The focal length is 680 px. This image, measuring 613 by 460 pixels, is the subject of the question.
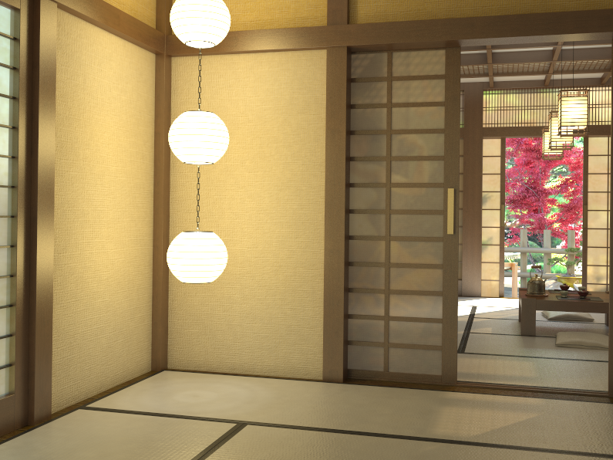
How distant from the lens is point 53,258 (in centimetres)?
372

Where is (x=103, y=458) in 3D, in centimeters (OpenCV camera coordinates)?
(-90, 102, 311)

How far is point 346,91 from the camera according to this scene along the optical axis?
4.51 meters

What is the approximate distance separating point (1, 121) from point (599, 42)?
5.87m

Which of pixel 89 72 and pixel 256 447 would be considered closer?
pixel 256 447

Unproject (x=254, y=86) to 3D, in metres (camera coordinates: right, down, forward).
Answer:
(-0.36, -0.99, 4.74)

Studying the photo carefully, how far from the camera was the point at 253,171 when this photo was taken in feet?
15.6

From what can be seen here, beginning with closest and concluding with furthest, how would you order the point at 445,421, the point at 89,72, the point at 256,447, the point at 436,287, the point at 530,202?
the point at 256,447, the point at 445,421, the point at 89,72, the point at 436,287, the point at 530,202

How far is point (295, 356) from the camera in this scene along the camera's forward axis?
469cm

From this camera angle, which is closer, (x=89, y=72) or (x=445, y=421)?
(x=445, y=421)

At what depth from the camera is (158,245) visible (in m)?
4.85

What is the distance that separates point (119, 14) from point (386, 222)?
7.11ft

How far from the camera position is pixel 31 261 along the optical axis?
3.60 m

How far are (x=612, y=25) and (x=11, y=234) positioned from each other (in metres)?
3.60

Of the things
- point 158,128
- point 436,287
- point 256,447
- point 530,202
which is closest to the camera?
point 256,447

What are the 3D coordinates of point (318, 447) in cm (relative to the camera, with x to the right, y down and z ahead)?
(6, 103, 326)

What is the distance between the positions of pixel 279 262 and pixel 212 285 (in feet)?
1.72

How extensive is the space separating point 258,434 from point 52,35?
92.3 inches

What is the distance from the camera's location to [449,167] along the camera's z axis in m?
4.49

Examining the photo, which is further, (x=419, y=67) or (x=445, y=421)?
(x=419, y=67)

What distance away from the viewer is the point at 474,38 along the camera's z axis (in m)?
4.25

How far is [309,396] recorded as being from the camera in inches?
164

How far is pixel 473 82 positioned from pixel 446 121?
529 cm
